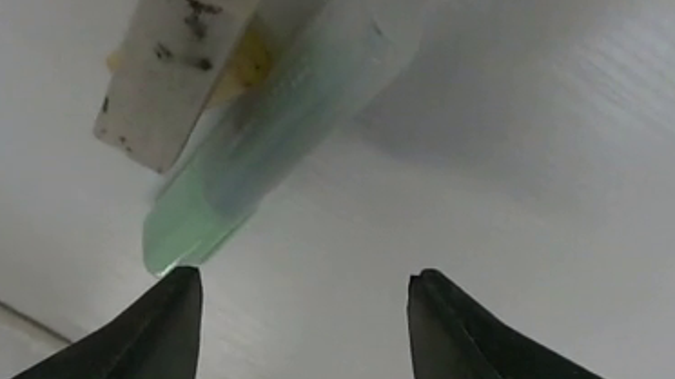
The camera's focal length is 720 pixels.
Which way must you shift to be aligned with the beige speckled eraser: left or right? -> left
Depth reading at the translucent green marker? I need it in millimeters. A rough figure will do. -> 165
How far sideways must you move the gripper to be aligned with the translucent green marker? I need it in millimeters. A rough figure will do. Use signs: + is right. -> -8
